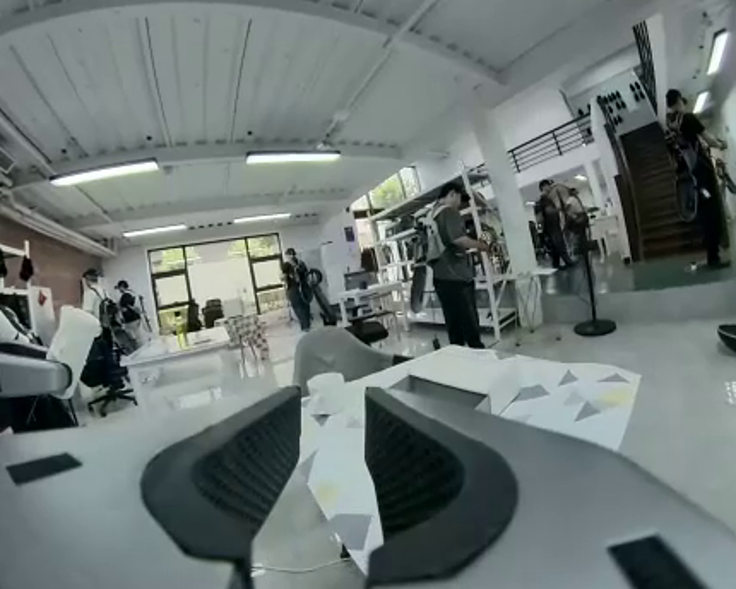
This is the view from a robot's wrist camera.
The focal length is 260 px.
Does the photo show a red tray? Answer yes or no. no
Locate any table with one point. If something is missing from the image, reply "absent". (548, 392)
